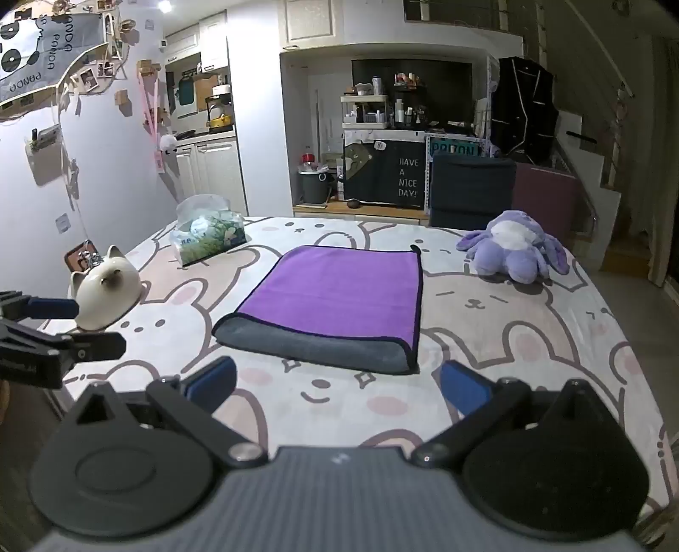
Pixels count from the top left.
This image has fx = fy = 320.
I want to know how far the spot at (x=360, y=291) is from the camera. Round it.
22 in.

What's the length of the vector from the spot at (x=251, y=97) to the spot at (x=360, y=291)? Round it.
87 in.

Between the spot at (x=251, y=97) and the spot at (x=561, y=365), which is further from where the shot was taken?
The spot at (x=251, y=97).

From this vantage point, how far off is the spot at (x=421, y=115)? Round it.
78 in.

